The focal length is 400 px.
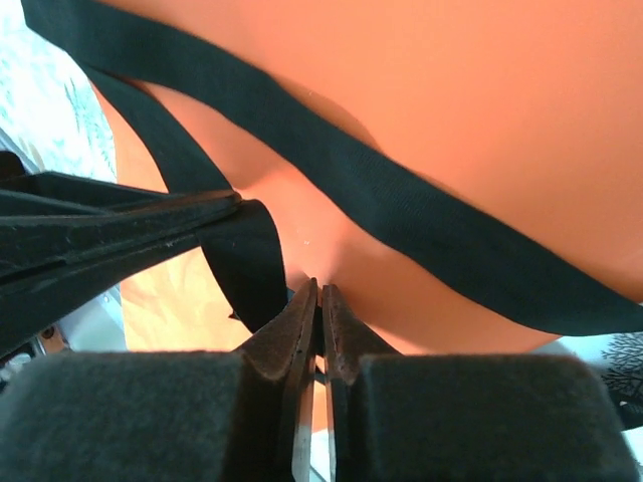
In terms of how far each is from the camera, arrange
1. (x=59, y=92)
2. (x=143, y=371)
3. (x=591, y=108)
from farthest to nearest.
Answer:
(x=59, y=92) → (x=591, y=108) → (x=143, y=371)

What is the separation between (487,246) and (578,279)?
22 millimetres

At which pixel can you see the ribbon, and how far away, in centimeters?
[422, 211], 11.0 centimeters

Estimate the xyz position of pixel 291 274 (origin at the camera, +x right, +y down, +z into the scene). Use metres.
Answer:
(-0.013, 0.014, 0.162)

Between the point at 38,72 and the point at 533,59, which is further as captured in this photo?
the point at 38,72

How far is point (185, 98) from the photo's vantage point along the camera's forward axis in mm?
155

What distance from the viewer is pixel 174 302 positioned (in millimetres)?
229

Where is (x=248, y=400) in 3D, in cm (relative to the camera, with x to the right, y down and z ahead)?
(-0.7, 1.4, 3.5)

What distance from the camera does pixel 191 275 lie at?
8.21 inches

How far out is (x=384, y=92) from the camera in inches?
4.17

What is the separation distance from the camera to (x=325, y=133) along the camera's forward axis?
0.396 feet

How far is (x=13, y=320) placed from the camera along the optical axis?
3.88 inches

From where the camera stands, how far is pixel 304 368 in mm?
70

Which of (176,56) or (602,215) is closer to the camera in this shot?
(602,215)

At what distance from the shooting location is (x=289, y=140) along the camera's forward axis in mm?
133

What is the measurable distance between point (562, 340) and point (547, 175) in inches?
2.98

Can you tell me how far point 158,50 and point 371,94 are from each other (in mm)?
92
